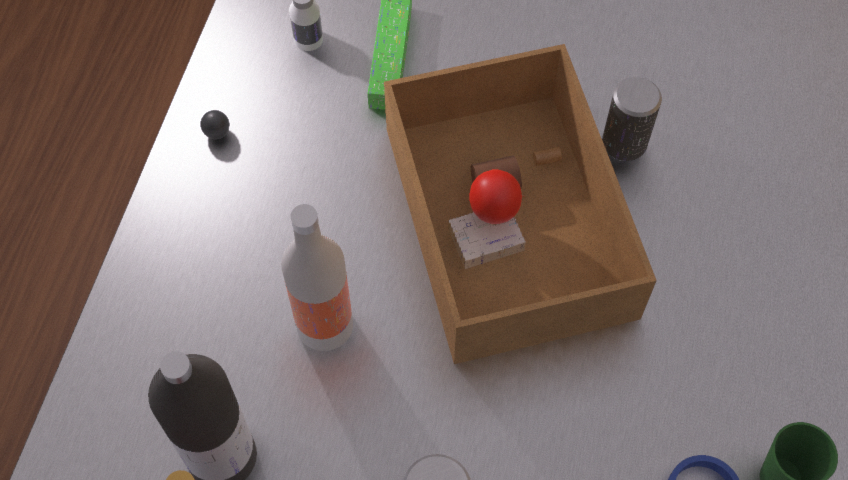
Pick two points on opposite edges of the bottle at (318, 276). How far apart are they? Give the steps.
Physical size ≈ 7.2 cm
Endpoints: (285, 283), (345, 271)
Size in the image = √((345 − 285)² + (283 − 271)²) = 61 px
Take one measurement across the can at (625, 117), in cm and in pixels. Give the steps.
Physical size ≈ 6.4 cm
Endpoints: (608, 113), (654, 124)
Size in the image = √((654 − 608)² + (124 − 113)²) = 47 px
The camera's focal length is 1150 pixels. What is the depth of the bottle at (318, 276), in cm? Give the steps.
Distance from the camera = focal length × physical size / size in the image = 1150 × 7.2 / 61 = 135.7 cm
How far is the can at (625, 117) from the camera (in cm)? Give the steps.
Distance from the camera = focal length × physical size / size in the image = 1150 × 6.4 / 47 = 156.6 cm
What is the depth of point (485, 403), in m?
1.489
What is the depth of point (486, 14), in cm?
178.5
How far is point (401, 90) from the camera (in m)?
1.594
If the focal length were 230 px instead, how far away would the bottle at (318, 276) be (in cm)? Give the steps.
Distance from the camera = focal length × physical size / size in the image = 230 × 7.2 / 61 = 27.1 cm
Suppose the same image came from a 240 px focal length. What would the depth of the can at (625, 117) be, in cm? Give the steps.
Distance from the camera = focal length × physical size / size in the image = 240 × 6.4 / 47 = 32.7 cm
